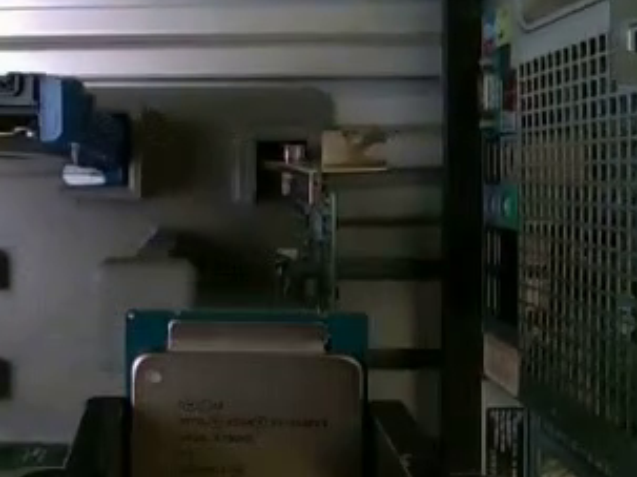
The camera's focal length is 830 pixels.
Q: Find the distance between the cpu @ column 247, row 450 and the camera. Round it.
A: 14 centimetres
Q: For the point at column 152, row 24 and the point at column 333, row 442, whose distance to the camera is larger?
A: the point at column 152, row 24
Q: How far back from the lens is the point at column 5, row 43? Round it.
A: 34 centimetres
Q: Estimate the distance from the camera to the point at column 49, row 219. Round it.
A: 34 centimetres
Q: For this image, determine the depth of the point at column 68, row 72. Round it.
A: 35 centimetres
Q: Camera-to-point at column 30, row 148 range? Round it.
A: 21 centimetres
